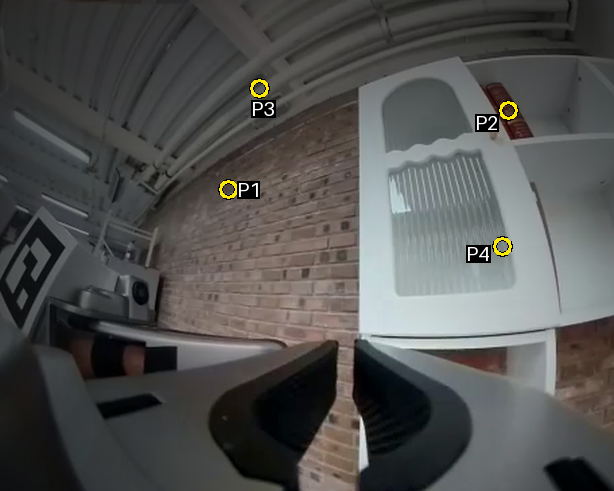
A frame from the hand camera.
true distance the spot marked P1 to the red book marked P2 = 161.3cm
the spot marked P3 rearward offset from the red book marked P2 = 83.2cm
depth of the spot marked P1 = 149.5cm
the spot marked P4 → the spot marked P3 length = 147.2cm
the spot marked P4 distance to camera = 20.9cm
